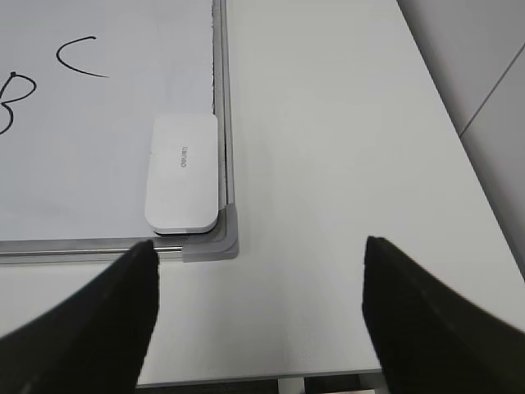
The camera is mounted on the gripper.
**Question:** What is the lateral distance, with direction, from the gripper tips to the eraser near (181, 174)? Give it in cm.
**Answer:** Left 6.4 cm.

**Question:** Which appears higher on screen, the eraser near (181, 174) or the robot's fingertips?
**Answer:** The eraser near (181, 174).

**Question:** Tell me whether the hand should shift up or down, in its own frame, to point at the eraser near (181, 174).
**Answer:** Down.

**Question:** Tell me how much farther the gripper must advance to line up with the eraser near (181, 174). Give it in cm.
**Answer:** 22.0 cm.

